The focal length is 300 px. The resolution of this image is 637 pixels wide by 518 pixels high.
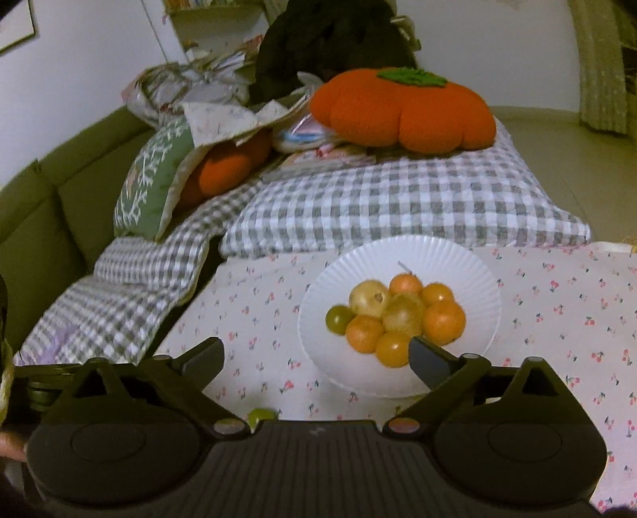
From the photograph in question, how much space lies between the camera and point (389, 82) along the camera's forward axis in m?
0.45

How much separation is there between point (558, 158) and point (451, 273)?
4.875 ft

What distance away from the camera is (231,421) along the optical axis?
5.9 centimetres

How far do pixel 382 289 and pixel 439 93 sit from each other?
376mm

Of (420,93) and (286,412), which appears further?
(420,93)

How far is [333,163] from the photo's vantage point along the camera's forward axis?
543 millimetres

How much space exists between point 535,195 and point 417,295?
0.828 feet

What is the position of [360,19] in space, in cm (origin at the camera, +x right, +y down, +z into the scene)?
(16.7, -93.9, 80.0)

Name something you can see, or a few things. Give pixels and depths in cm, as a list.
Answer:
- white plate (470, 271): 28.9 cm

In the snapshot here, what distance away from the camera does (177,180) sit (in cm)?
55.2

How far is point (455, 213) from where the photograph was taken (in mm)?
362

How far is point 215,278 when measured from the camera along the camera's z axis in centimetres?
51.6

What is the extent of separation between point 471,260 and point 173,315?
47.8 centimetres

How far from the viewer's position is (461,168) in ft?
1.29

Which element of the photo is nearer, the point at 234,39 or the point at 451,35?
the point at 451,35

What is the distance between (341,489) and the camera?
40 millimetres

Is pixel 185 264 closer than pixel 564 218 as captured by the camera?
No

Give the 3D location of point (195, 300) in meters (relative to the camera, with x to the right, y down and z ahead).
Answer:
(-0.209, 0.051, 0.486)
